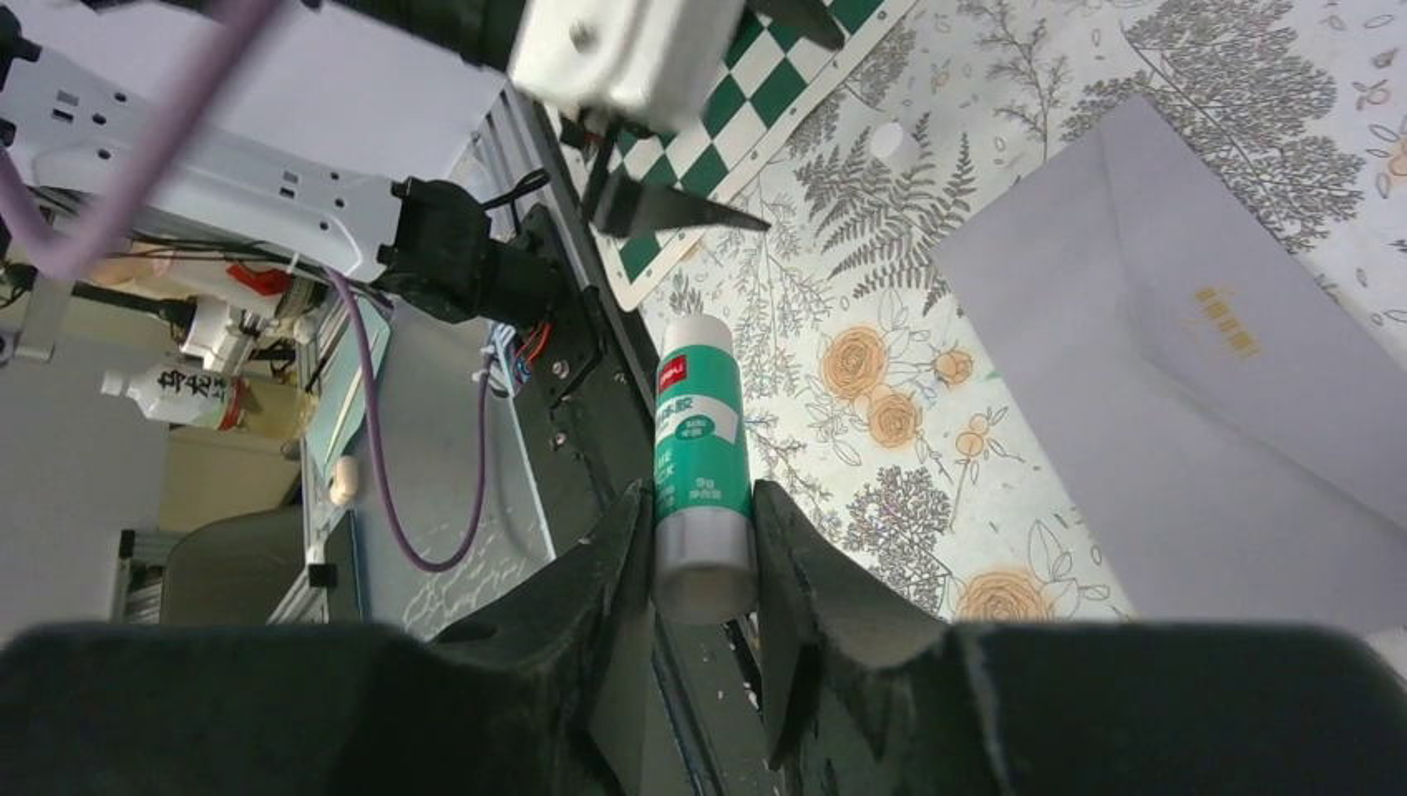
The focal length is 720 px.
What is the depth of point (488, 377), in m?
0.650
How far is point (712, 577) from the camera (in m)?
0.122
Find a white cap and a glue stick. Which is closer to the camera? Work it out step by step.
White cap: at (115, 382), depth ≈ 84.6 cm
Glue stick: at (705, 559), depth ≈ 12.0 cm
Depths: 12.0 < 84.6
Closer: glue stick
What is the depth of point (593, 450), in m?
0.523
